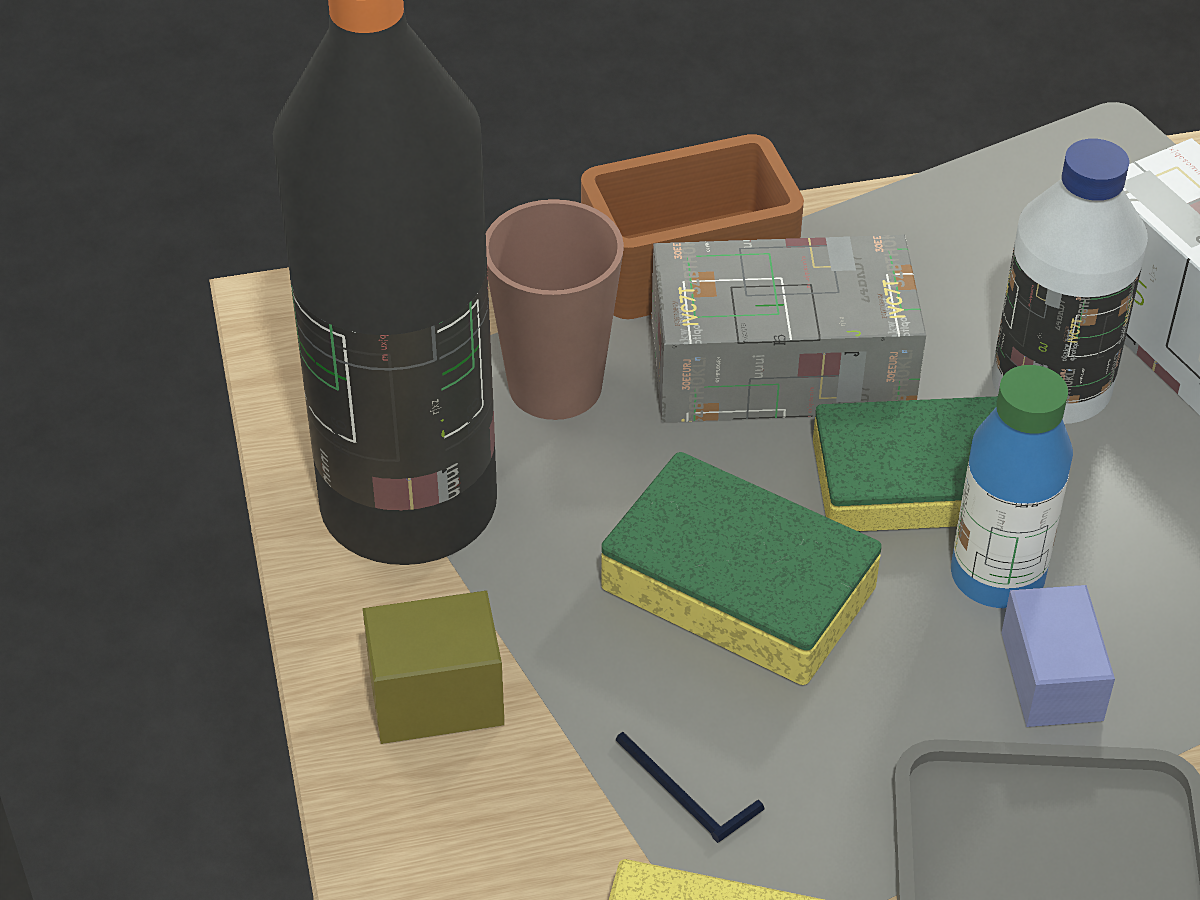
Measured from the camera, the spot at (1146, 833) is 1.035 meters away.
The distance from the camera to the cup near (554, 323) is 1.146 meters.
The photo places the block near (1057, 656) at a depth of 1.062 meters.
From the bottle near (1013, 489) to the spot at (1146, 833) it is 0.162 meters.
